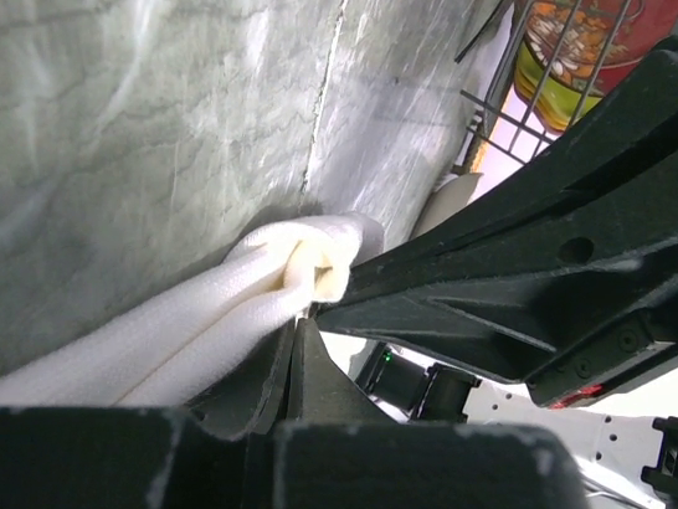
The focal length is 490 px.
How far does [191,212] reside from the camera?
9.0 centimetres

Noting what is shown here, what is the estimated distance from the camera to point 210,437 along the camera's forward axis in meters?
0.040

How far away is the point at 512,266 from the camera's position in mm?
135

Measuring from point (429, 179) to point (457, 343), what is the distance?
0.262 metres

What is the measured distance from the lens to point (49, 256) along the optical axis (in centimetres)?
6.2

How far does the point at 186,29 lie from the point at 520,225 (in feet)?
0.346

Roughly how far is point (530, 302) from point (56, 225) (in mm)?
137

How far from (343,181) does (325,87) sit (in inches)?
2.10

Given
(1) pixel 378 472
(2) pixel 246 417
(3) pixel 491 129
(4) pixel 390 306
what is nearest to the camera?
(1) pixel 378 472

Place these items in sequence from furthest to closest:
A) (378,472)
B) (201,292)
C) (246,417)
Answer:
1. (201,292)
2. (246,417)
3. (378,472)

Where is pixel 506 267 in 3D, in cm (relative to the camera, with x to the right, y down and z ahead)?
(4.6, 0.4, 13.6)

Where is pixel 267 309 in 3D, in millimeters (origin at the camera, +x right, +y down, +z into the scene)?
(-16, 13, 110)

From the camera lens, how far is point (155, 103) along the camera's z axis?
7.0 cm

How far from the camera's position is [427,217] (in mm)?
459

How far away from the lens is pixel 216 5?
0.242 feet

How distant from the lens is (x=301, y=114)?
11.9 centimetres

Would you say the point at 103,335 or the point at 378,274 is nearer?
the point at 103,335

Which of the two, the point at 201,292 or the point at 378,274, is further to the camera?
the point at 378,274

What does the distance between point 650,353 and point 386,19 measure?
0.125 meters

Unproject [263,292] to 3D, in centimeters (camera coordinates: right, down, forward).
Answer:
(-1.8, 0.9, 11.6)

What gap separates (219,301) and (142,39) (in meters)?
0.053

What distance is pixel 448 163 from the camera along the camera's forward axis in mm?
516

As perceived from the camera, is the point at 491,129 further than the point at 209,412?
Yes
